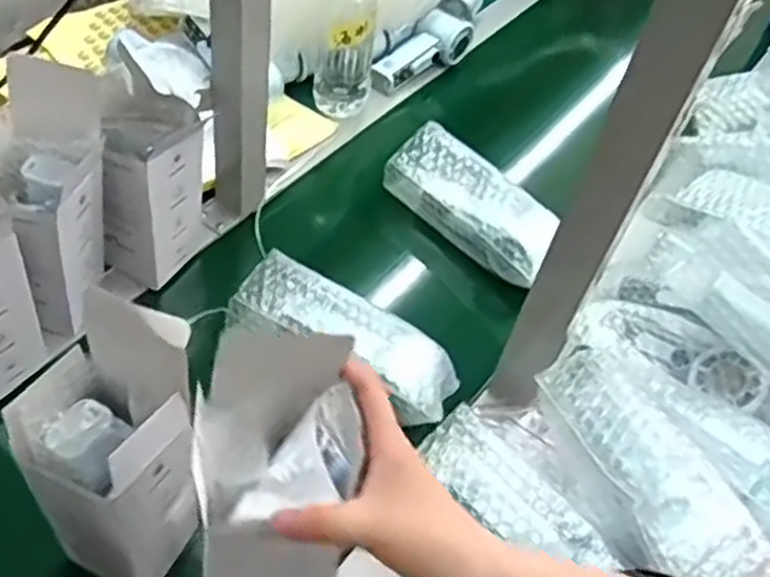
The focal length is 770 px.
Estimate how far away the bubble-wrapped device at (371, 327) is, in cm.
66.3
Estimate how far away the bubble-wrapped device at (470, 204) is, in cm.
80.1
